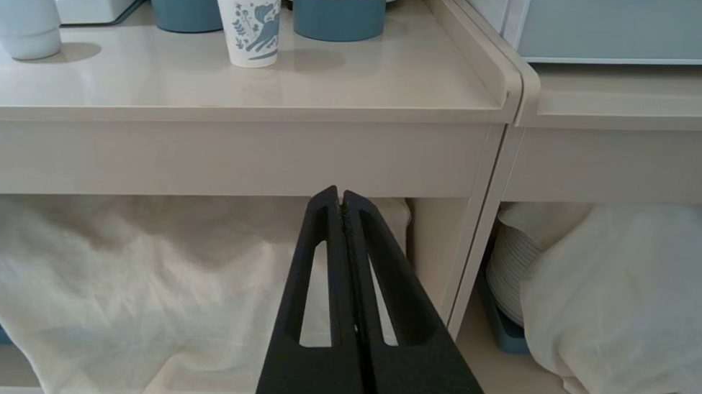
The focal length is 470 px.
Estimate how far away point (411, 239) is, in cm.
76.7
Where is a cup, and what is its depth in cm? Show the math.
Location: (248, 14)
Edge pixels: (219, 14), (280, 14)
Apparent size = 280 - 219 = 61 px
Actual size: about 6.1 cm
Depth = focal length * actual size / apparent size = 470 * 6.1 / 61 = 47.0 cm
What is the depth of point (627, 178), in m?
0.471
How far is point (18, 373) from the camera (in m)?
0.774
